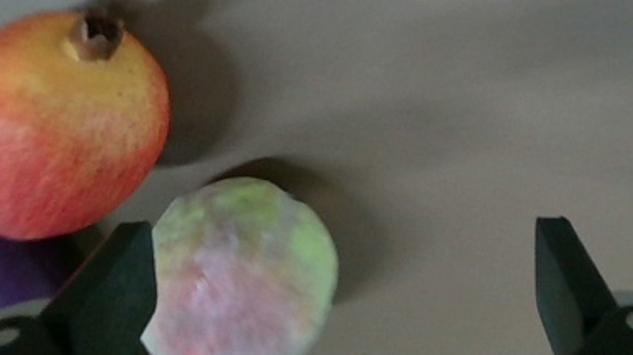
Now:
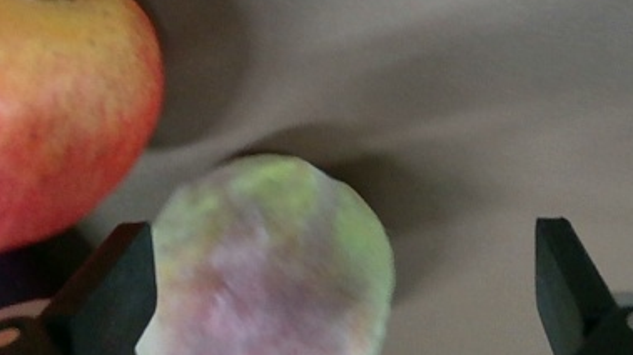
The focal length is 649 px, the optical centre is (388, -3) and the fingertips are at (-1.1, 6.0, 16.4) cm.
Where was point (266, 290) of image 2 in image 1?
[233, 281]
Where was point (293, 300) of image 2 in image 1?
[252, 291]
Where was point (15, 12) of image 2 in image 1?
[68, 70]
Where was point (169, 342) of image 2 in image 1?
[160, 314]
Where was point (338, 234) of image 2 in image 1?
[292, 243]
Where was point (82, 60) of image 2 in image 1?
[112, 107]
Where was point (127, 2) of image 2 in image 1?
[147, 60]
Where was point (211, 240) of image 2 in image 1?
[196, 242]
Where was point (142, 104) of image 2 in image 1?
[153, 138]
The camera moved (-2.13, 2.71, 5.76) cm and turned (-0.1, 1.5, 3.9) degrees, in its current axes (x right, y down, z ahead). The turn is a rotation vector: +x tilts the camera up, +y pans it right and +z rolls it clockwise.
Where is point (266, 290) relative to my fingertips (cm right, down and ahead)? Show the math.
In image 1: (233, 281)
Lens distortion: small
Without the rotation = (233, 281) rotated by (0.1, -1.5, -3.9) degrees = (235, 292)
Disparity in x = 235 - 266 = -31 px
Pixels from centre = 235 - 388 = -153 px
Depth = (focal length * move right - pixels from centre * move ahead) / disparity = (649 * (-2.13) - (-153) * 5.76) / (-31) = (-1382.37 - (-881.28)) / (-31) = -501.09 / (-31) = 16.2 cm
Right of the camera = (x - centre x) * depth / focal length = (266 - 388) * 16.2 / 649 = -3.0 cm
Down from the camera = (y - centre y) * depth / focal length = (290 - (-3)) * 16.2 / 649 = 7.3 cm
From the fingertips = (right, down, depth) - fingertips = (-3.0, 7.3, 16.2) - (-1.1, 6.0, 16.4) = (-1.9, 1.3, -0.2) cm
Would closing now pinch that exact spot? maybe
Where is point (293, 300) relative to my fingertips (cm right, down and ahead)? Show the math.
In image 1: (252, 291)
Lens distortion: small
Without the rotation = (252, 291) rotated by (0.1, -1.5, -3.9) degrees = (255, 300)
Disparity in x = 255 - 293 = -38 px
Pixels from centre = 255 - 388 = -133 px
Depth = (focal length * move right - pixels from centre * move ahead) / disparity = (649 * (-2.13) - (-133) * 5.76) / (-38) = (-1382.37 - (-766.08)) / (-38) = -616.29 / (-38) = 16.2 cm
Right of the camera = (x - centre x) * depth / focal length = (293 - 388) * 16.2 / 649 = -2.4 cm
Down from the camera = (y - centre y) * depth / focal length = (300 - (-3)) * 16.2 / 649 = 7.6 cm
From the fingertips = (right, down, depth) - fingertips = (-2.4, 7.6, 16.2) - (-1.1, 6.0, 16.4) = (-1.3, 1.6, -0.2) cm
Would closing now pinch that exact spot? maybe
